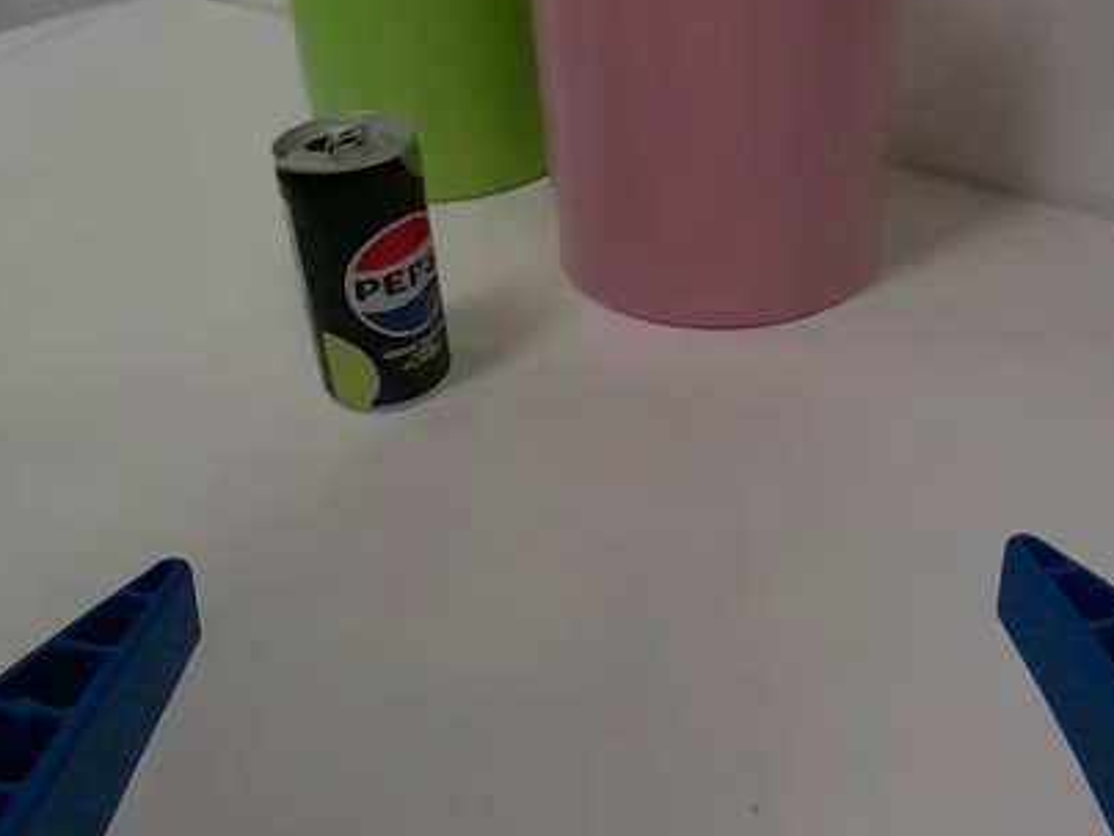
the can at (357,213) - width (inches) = 1.9
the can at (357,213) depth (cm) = 37.8
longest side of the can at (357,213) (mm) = 111
